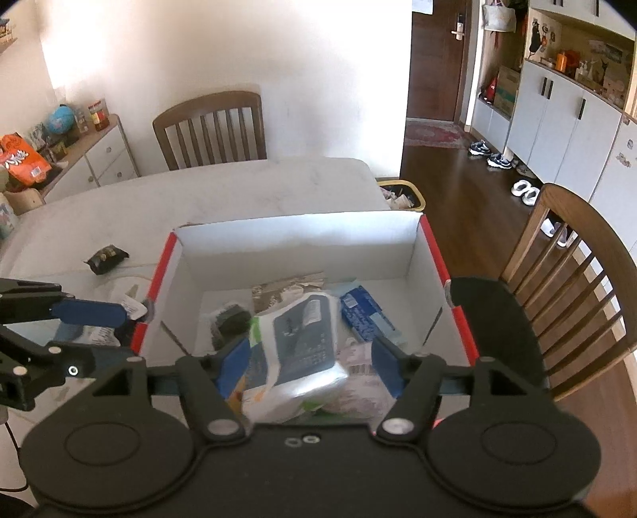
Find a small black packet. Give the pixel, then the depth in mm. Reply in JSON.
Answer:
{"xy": [106, 259], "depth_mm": 355}

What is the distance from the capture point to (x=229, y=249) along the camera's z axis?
0.961 ft

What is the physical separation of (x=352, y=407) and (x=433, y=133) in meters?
2.734

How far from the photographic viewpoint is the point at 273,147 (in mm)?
1099

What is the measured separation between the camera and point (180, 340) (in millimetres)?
269

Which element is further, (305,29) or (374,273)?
(305,29)

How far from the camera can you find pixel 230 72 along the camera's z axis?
0.826 meters

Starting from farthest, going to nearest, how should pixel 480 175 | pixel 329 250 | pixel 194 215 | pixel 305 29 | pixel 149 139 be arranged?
pixel 480 175 > pixel 149 139 > pixel 305 29 > pixel 194 215 > pixel 329 250

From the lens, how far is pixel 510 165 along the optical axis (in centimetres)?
185.8

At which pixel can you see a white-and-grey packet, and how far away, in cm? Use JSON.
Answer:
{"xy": [303, 339], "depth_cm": 20.2}

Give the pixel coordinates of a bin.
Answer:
(402, 195)

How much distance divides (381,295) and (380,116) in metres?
1.003

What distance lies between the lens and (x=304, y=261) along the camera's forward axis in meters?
0.313

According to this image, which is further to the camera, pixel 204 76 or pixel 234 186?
pixel 204 76

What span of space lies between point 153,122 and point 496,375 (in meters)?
1.179

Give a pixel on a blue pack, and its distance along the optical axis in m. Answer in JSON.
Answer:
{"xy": [364, 315], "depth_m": 0.283}

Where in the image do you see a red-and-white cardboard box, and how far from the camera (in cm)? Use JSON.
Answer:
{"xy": [434, 255], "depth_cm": 24.0}

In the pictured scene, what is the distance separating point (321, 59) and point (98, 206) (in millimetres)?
892

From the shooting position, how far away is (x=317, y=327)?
203 millimetres

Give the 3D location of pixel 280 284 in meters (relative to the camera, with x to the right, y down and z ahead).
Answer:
(-0.045, 0.017, 0.327)

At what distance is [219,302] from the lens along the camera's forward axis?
330mm

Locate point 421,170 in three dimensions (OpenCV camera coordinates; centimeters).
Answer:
(77.9, -74.6, 191.1)
